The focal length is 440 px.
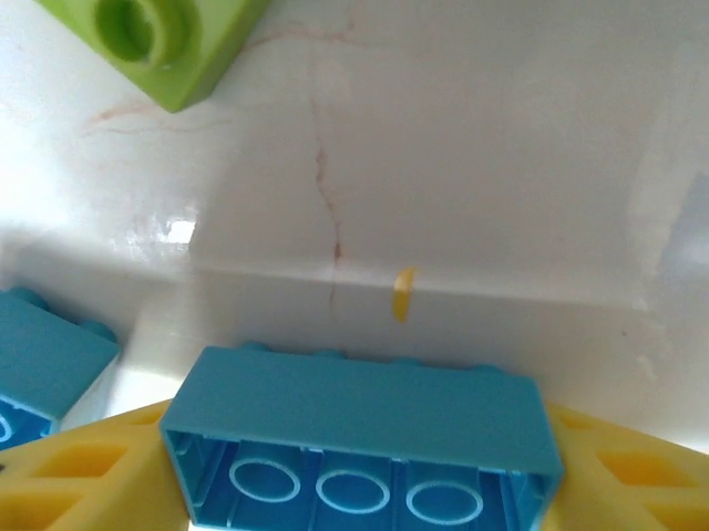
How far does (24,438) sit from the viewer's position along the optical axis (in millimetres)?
83

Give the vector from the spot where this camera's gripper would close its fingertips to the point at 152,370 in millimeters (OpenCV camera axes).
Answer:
(-48, -9, 6)

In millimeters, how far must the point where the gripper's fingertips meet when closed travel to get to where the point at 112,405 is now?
64

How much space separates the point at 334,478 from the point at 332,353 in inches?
0.90

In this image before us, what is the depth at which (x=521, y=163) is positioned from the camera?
0.208 feet

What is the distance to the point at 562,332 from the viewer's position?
0.257 feet

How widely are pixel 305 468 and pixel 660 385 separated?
0.069 meters

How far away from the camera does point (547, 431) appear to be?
69mm

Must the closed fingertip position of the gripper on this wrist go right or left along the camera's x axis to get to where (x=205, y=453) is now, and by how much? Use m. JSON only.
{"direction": "left", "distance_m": 0.028}

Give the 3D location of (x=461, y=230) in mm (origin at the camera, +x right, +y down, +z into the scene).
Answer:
(18, -6, 71)

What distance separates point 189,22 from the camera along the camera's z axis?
0.051m

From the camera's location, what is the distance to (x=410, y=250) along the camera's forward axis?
0.242ft

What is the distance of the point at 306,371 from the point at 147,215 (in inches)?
1.56

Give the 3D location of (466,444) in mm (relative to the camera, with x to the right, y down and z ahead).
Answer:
(17, 27, 66)

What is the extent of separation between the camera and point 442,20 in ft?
0.182

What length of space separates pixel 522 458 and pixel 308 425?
0.033 meters

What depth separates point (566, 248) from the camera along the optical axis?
0.070m

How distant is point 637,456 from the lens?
69 millimetres

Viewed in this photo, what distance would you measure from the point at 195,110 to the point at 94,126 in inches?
0.72

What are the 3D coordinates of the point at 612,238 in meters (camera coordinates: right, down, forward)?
(0.041, -0.004, 0.068)

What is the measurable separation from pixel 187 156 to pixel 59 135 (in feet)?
0.074
